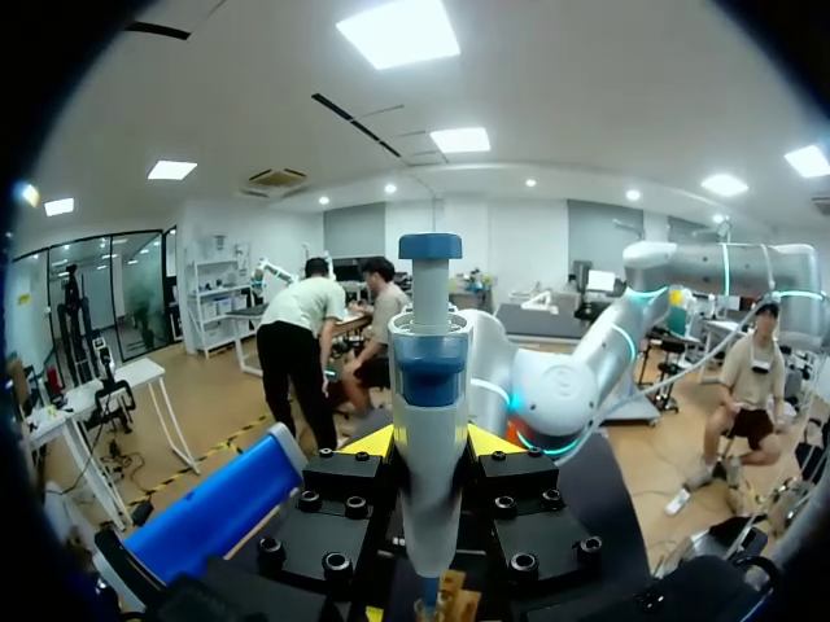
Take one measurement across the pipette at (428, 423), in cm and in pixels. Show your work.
Actual size: about 3.0 cm
Edges: (393, 423), (467, 423)
Size in pixels = 467 - 393 = 74 px
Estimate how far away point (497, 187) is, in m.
4.241
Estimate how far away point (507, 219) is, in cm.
483.0
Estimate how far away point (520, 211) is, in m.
4.736
